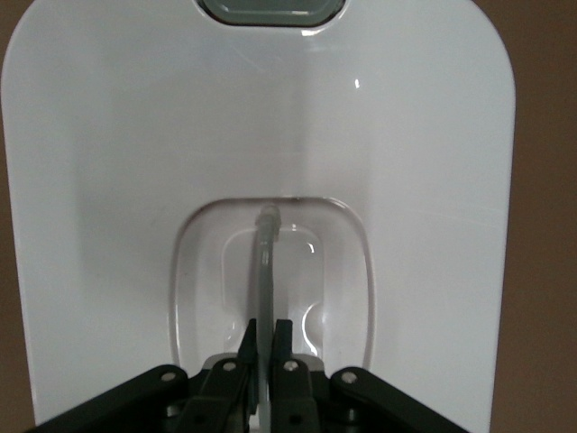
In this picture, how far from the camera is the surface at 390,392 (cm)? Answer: Approx. 10.3 cm.
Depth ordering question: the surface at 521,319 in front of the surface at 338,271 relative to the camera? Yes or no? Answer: No.
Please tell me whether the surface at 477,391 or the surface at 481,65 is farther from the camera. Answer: The surface at 477,391.
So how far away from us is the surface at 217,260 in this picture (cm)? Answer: Approx. 17.4 cm.
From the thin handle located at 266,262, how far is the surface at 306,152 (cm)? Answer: Approx. 5.5 cm.
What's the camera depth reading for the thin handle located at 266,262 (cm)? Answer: Approx. 16.4 cm.
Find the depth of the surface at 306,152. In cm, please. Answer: Approx. 16.4 cm.
